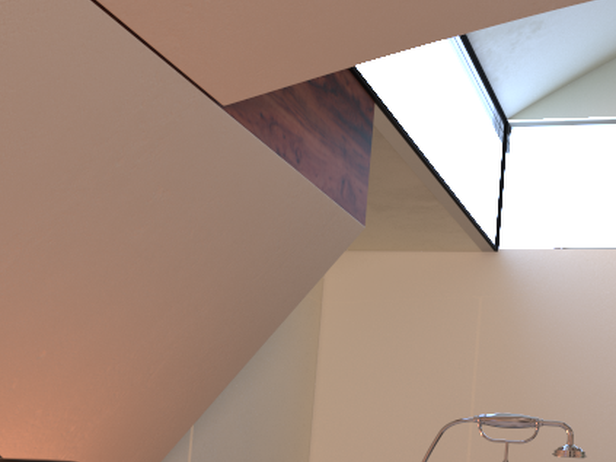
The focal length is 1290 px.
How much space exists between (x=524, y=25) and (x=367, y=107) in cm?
178

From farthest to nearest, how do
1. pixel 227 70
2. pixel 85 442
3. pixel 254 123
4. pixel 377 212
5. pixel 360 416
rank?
pixel 360 416, pixel 377 212, pixel 85 442, pixel 254 123, pixel 227 70

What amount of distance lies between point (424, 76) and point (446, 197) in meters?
0.55

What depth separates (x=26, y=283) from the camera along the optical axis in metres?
2.42

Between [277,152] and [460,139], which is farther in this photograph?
[460,139]

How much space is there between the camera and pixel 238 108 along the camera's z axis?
268 cm

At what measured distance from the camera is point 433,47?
15.6 feet

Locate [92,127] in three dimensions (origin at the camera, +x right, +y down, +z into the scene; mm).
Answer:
(-373, -179, 2251)

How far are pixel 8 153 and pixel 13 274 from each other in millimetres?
334

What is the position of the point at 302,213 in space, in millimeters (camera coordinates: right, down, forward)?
(-16, -42, 3266)

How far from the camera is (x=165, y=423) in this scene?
11.6 feet

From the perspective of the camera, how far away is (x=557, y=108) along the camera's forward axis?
615 cm

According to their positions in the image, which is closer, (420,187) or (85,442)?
(85,442)

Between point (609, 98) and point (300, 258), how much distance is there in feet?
9.93

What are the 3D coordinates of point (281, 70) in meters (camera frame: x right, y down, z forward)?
(-0.05, -0.30, 2.56)

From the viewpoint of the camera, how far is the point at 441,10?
266cm

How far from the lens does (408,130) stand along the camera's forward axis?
173 inches

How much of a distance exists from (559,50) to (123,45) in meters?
3.83

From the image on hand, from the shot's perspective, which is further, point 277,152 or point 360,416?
point 360,416

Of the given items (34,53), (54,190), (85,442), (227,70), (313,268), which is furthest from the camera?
(313,268)

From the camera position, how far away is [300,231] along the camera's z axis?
131 inches

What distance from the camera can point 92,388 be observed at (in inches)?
117

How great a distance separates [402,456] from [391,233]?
105 cm
